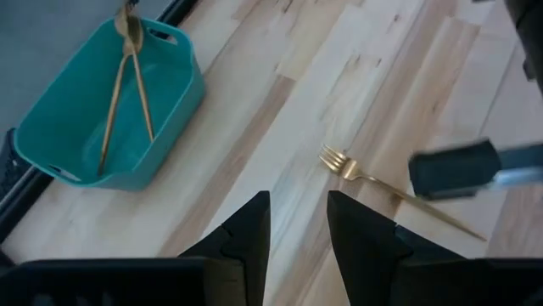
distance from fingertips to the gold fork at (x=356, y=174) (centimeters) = 22
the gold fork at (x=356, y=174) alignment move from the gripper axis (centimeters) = right: 8; down: 7
